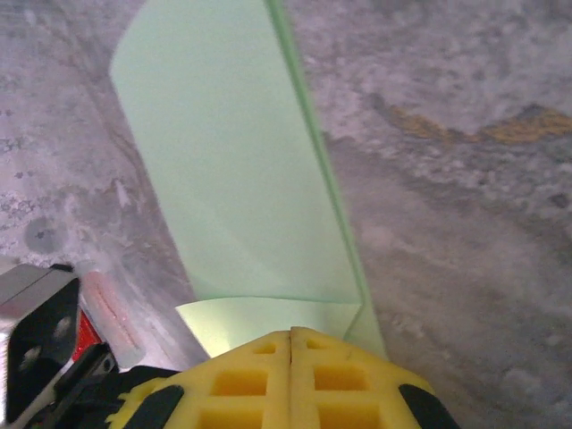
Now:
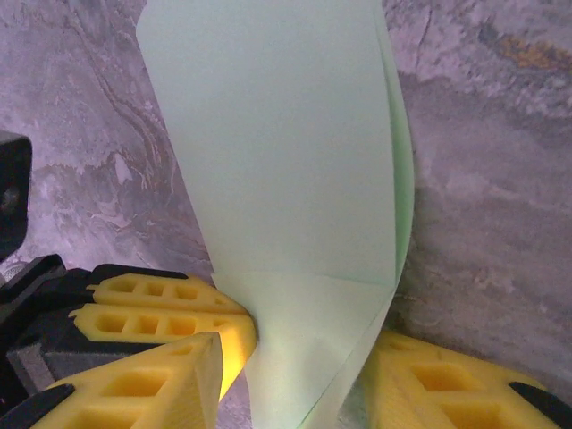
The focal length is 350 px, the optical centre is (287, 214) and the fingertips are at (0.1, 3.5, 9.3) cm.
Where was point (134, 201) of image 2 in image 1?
[133, 224]
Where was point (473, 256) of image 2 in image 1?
[389, 302]
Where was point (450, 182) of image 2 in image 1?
[364, 233]
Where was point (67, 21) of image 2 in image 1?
[72, 60]
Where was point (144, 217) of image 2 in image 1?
[142, 239]
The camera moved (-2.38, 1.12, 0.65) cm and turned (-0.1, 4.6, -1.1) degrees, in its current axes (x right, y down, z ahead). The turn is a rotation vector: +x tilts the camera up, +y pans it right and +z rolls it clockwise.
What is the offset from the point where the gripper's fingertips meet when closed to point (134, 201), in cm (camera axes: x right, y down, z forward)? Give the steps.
In image 1: (133, 224)
Lens distortion: small
Corrected for the turn = (133, 224) rotated by (0.1, -4.6, 1.1) degrees = (98, 220)
Disparity in x = 98 - 134 = -36 px
Pixels from centre = 98 - 287 = -189 px
Depth = (focal length · move right - pixels from centre · move ahead) / disparity = (350 · (-2.38) - (-189) · 0.65) / (-36) = (-833 - (-122.85)) / (-36) = -710.15 / (-36) = 19.7 cm
Right of the camera = (x - centre x) · depth / focal length = (134 - 287) · 19.7 / 350 = -8.6 cm
Down from the camera = (y - centre y) · depth / focal length = (201 - 214) · 19.7 / 350 = -0.7 cm
From the fingertips = (right, down, depth) - fingertips = (-8.6, -0.7, 19.7) - (0.1, 3.5, 9.3) = (-8.7, -4.2, 10.4) cm
Between the fingers? no
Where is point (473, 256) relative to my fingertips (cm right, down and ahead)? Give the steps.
In image 1: (389, 302)
Lens distortion: small
Corrected for the turn = (389, 302) rotated by (0.1, -4.6, 1.1) degrees = (357, 301)
Disparity in x = 357 - 473 = -116 px
Pixels from centre = 357 - 287 = 70 px
Depth = (focal length · move right - pixels from centre · move ahead) / disparity = (350 · (-2.38) - 70 · 0.65) / (-116) = (-833 - 45.5) / (-116) = -878.5 / (-116) = 7.6 cm
Right of the camera = (x - centre x) · depth / focal length = (473 - 287) · 7.6 / 350 = 4.0 cm
Down from the camera = (y - centre y) · depth / focal length = (256 - 214) · 7.6 / 350 = 0.9 cm
From the fingertips = (right, down, depth) - fingertips = (4.0, 0.9, 7.6) - (0.1, 3.5, 9.3) = (3.9, -2.6, -1.7) cm
Between the fingers? no
